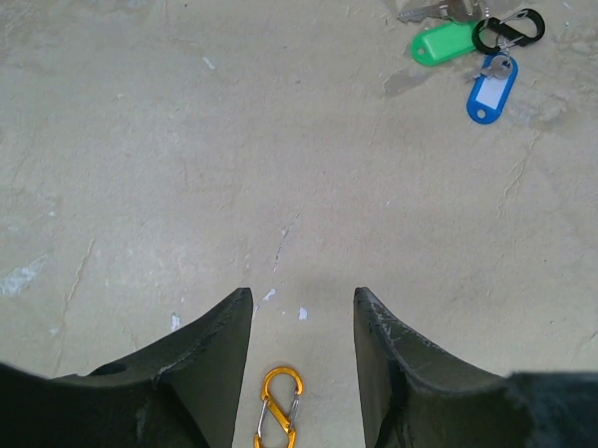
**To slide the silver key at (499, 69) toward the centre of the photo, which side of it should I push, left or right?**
Right.

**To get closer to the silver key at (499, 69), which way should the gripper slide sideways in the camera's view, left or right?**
Right.

